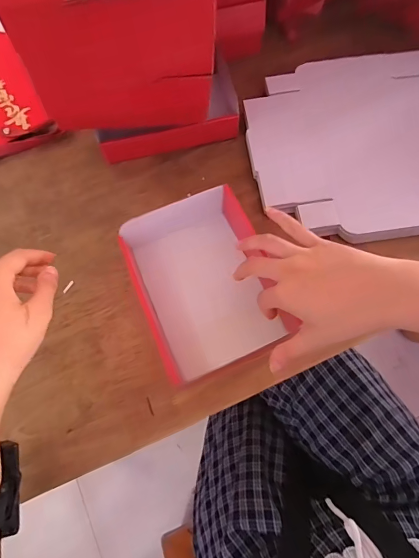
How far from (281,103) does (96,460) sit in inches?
18.43

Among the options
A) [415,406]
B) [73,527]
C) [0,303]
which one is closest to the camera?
[0,303]

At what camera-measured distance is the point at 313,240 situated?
1.005ft

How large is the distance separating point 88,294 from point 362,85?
433 mm

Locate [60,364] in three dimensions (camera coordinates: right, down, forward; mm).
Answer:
(-152, 88, 368)

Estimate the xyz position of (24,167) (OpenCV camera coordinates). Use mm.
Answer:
(-241, -146, 474)

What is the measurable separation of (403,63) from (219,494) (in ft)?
2.047

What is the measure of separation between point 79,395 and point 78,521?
80.1cm

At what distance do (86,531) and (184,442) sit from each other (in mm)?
326

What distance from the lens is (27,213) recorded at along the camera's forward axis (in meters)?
0.449

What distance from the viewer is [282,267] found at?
0.297 metres

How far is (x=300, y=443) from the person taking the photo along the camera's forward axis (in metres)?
0.471

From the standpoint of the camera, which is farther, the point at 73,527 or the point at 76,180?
the point at 73,527

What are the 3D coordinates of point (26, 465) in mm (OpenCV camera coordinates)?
(-171, 175, 337)

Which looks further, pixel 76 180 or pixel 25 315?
pixel 76 180

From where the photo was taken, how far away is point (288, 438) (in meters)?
0.486

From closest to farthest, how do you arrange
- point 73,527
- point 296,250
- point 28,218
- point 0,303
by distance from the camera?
point 0,303 → point 296,250 → point 28,218 → point 73,527

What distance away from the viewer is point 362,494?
41.2cm

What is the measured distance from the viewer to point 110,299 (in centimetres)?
39.8

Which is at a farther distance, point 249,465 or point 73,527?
point 73,527

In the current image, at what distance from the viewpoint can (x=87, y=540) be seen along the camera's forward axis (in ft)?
3.020

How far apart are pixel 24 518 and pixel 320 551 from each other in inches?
31.19

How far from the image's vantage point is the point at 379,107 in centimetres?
45.5
